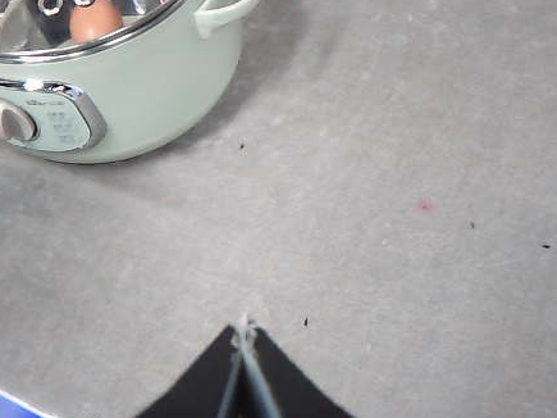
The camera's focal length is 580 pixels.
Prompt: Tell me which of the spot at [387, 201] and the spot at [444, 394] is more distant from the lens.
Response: the spot at [387, 201]

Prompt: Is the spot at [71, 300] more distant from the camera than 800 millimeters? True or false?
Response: false

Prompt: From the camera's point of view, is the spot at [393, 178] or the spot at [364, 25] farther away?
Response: the spot at [364, 25]

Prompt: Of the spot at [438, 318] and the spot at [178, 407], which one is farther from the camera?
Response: the spot at [438, 318]

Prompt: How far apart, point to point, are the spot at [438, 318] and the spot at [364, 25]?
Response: 285 millimeters

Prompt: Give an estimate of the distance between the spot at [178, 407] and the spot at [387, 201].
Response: 383 millimeters

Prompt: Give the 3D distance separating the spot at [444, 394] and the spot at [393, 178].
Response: 168 millimeters

